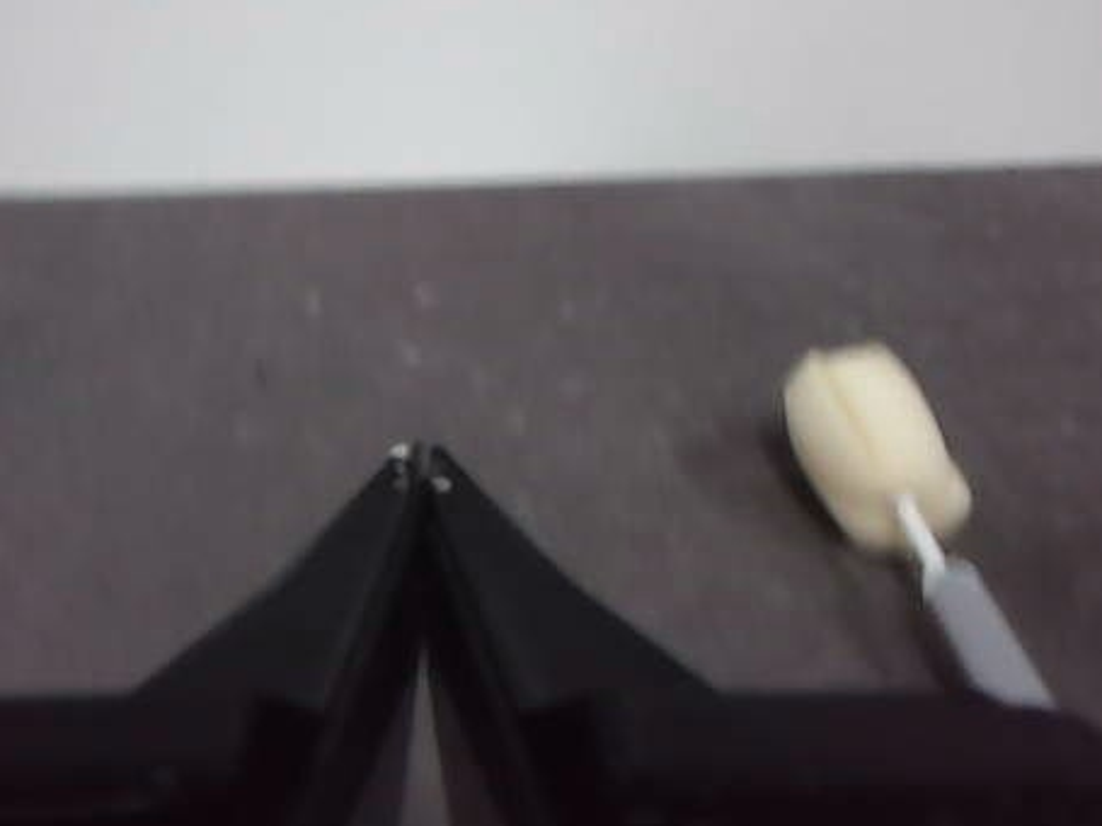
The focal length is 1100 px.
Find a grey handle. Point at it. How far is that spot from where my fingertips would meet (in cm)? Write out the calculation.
Where the fingertips would meet: pixel (420, 485), depth ≈ 13.3 cm
Grey handle: pixel (986, 647), depth ≈ 34.3 cm
Forward = object depth - fingertip depth = 34.3 - 13.3 = 21.0 cm
Right of the fingertips ≈ 17.6 cm
Down from the fingertips ≈ 9.3 cm
Total distance = √(forward² + right² + down²) = √(21.0² + 17.6² + 9.3²) = 28.9 cm
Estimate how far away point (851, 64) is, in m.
0.803
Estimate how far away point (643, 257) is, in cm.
69.0
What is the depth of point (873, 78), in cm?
80.9
